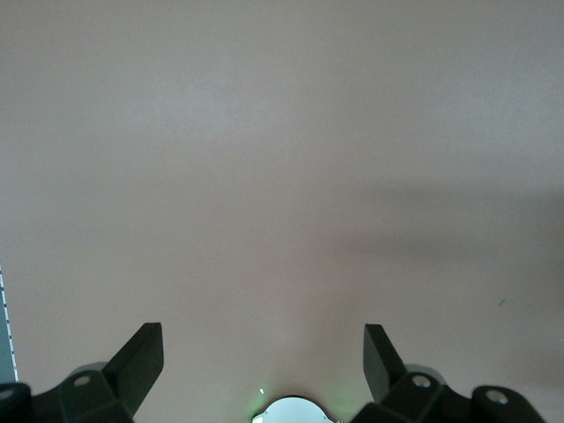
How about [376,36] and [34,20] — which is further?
[34,20]

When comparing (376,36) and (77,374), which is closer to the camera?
(77,374)

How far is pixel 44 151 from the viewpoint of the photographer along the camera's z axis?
2.196ft

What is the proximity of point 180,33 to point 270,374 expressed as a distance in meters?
0.69

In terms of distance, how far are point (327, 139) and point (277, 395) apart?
0.55m

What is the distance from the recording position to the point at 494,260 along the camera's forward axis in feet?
2.08

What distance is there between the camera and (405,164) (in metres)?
0.61

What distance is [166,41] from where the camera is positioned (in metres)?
0.61

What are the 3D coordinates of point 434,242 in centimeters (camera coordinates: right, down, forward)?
(27.9, 5.1, 63.7)

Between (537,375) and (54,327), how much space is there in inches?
40.15

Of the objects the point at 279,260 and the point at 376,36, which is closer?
the point at 376,36

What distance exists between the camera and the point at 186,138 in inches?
25.17

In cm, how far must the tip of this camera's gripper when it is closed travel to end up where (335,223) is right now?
49.6

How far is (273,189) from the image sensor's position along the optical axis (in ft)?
2.11

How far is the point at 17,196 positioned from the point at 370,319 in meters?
0.76

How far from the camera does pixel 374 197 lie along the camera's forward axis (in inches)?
24.79

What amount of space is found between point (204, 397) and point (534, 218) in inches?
30.00

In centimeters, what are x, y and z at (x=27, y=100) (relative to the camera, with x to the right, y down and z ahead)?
(-49.5, -22.0, 65.2)

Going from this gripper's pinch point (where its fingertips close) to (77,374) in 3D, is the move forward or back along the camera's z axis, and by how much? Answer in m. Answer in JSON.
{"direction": "back", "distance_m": 0.058}

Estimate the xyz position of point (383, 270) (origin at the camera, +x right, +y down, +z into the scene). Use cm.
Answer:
(19.1, 10.7, 65.8)

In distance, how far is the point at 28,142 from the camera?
66.9 cm

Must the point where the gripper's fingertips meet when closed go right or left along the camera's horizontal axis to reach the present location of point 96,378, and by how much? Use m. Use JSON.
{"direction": "left", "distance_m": 0.049}

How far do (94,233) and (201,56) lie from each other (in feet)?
1.35

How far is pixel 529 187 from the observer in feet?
1.98

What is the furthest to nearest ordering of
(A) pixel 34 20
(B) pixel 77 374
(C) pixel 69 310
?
1. (C) pixel 69 310
2. (A) pixel 34 20
3. (B) pixel 77 374

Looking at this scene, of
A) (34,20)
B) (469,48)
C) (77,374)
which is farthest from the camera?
(34,20)

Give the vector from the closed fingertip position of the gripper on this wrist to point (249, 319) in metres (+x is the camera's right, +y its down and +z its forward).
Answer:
(-0.062, 0.153, 0.541)
